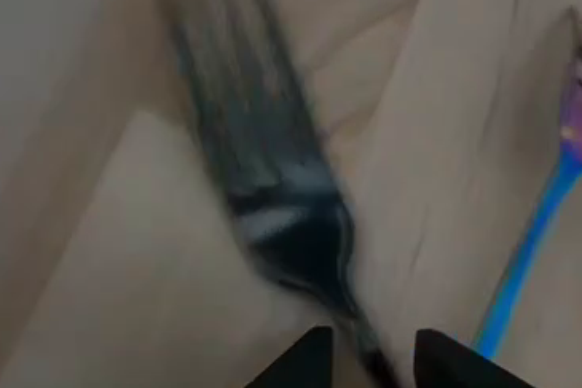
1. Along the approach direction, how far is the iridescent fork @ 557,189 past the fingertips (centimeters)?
4.1 centimeters
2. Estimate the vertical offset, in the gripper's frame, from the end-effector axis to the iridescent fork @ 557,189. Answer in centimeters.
2.7 centimeters up
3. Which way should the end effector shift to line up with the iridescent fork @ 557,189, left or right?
right
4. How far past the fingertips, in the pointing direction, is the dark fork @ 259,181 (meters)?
0.009 meters
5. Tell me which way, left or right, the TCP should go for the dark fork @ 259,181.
left
